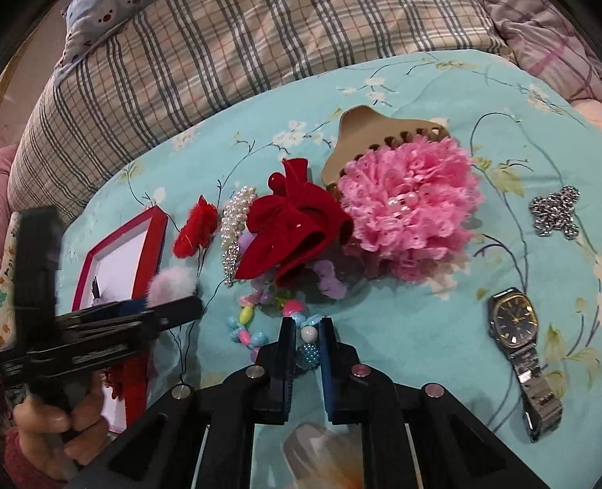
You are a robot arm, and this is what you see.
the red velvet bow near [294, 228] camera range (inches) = 4.5
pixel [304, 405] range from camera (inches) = 4.1
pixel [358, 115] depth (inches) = 6.8
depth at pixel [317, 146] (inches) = 8.5
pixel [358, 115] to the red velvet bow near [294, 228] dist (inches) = 4.8
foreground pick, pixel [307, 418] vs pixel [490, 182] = pixel [307, 418]
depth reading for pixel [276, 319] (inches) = 5.7
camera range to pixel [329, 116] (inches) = 9.3
